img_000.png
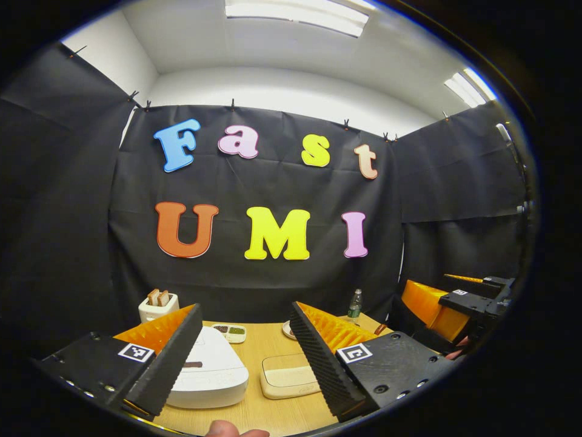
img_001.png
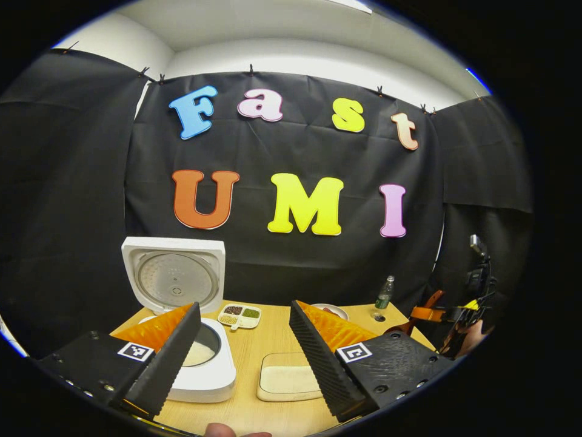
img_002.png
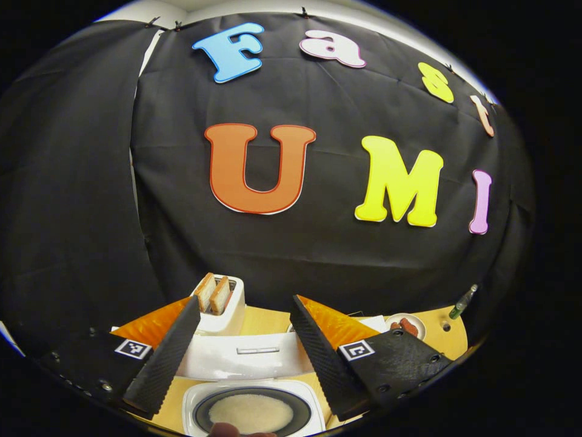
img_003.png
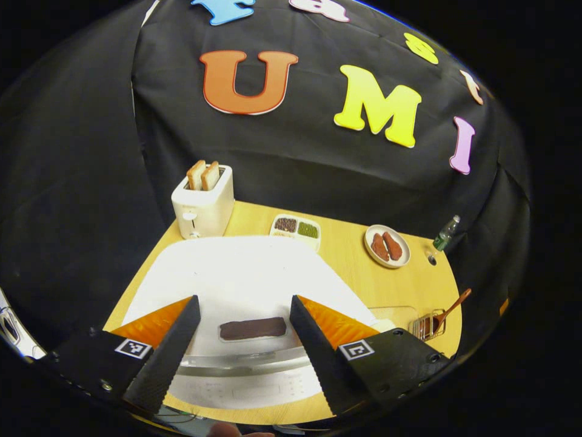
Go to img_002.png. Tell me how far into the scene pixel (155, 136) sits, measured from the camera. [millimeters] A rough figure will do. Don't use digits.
Four hundred twenty-eight millimetres

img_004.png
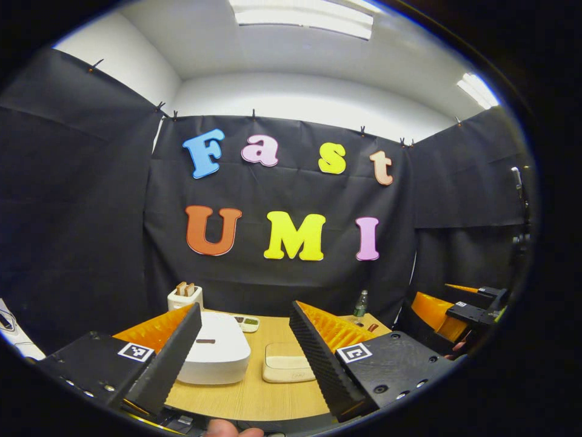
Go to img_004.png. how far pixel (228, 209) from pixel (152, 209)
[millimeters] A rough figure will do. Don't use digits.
Four hundred thirty-three millimetres

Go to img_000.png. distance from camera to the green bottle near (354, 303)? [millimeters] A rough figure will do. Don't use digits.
Seven hundred fifty-eight millimetres

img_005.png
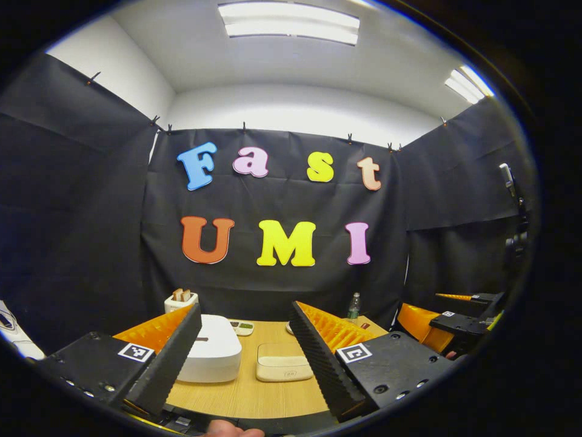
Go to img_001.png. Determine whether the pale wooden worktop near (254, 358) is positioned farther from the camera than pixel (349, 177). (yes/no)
No

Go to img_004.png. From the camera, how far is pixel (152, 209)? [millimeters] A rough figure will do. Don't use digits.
Eight hundred forty-six millimetres

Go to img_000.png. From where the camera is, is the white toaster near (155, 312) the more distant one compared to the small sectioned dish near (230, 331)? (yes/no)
No

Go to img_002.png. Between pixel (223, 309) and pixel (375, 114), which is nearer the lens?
Pixel (223, 309)

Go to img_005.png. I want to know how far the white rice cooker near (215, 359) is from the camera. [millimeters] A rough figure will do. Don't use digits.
Two hundred ninety-six millimetres

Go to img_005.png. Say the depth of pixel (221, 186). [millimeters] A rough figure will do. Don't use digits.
One thousand sixty-one millimetres

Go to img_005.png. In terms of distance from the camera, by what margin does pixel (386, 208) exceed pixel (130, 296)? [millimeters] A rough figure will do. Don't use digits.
Four hundred sixty-eight millimetres

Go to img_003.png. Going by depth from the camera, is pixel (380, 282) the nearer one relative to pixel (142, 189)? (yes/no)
Yes

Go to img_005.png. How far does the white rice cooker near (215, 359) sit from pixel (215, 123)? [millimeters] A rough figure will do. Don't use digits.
One thousand nine hundred fifty-two millimetres

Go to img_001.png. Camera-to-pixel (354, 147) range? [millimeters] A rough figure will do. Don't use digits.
Eight hundred twenty-six millimetres

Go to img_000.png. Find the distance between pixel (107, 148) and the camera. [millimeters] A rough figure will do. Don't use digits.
Five hundred forty-four millimetres

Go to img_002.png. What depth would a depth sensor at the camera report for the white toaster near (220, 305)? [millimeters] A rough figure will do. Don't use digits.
Three hundred forty-four millimetres

